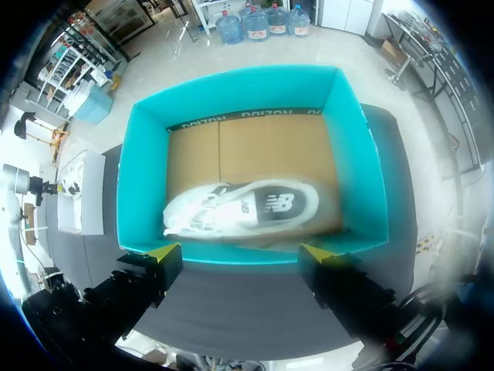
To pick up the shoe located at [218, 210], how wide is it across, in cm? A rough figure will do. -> ~8 cm
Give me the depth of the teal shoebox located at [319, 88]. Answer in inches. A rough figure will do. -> ~10 in
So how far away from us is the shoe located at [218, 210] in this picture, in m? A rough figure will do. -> ~0.24 m
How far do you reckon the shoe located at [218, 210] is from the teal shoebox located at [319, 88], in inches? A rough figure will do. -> ~11 in
